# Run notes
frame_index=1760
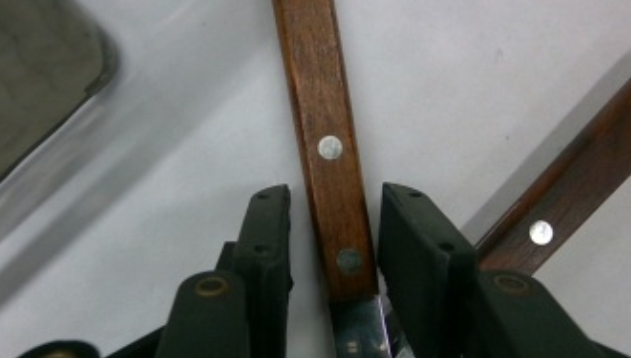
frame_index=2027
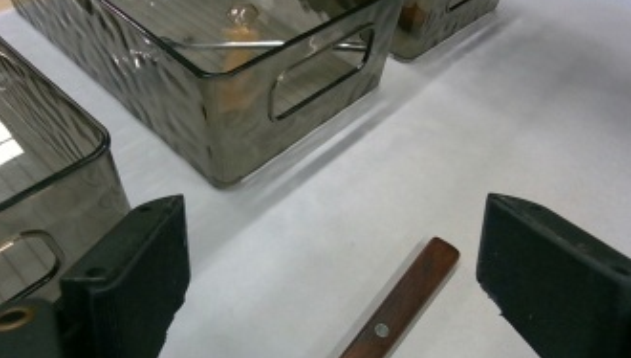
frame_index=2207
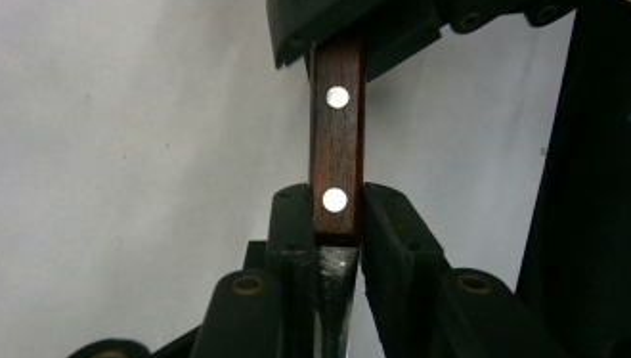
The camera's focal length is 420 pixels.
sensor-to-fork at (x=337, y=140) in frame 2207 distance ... 8.9 cm
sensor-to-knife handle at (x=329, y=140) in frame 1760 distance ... 10.2 cm
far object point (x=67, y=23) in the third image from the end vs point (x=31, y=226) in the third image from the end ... Point (x=31, y=226) in the third image from the end
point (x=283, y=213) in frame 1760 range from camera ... 9.4 cm
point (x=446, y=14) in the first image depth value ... 11.7 cm
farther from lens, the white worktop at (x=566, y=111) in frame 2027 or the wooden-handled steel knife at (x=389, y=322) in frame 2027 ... The white worktop
